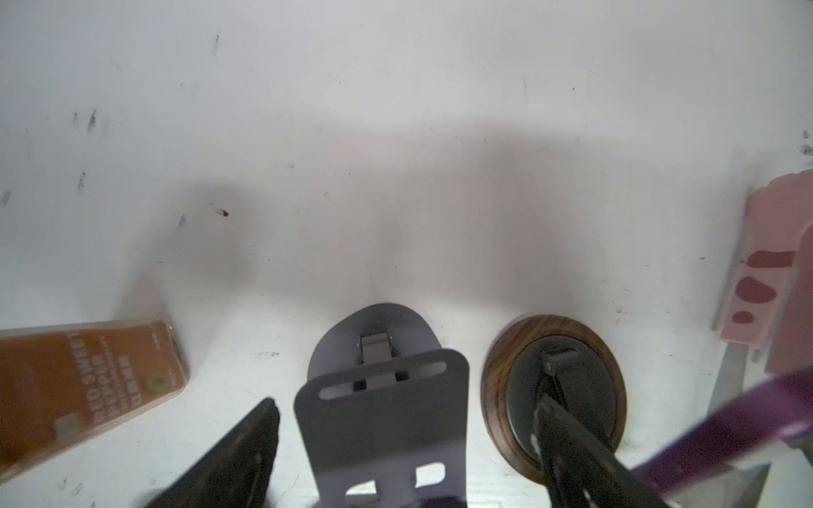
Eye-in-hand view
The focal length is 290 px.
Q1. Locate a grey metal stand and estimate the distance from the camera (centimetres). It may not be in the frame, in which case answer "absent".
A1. x=378, y=439, 10.3 cm

